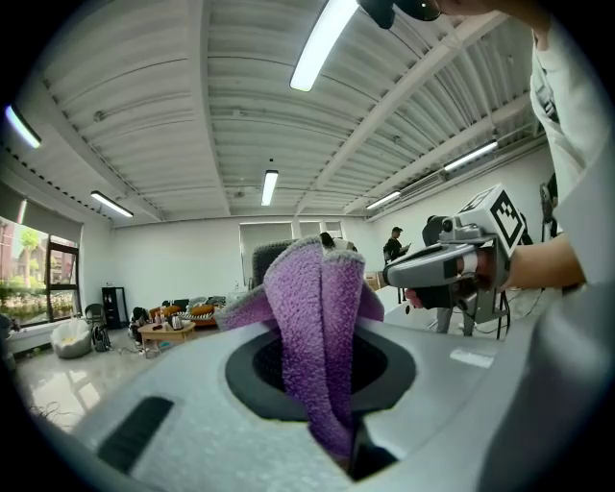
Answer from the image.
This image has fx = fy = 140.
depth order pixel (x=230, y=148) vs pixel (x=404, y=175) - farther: Pixel (x=404, y=175)
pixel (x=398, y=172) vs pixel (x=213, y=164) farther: Pixel (x=398, y=172)
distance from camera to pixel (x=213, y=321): 8.3 ft
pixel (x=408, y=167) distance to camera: 8.4 ft
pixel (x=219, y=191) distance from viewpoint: 7.8 ft
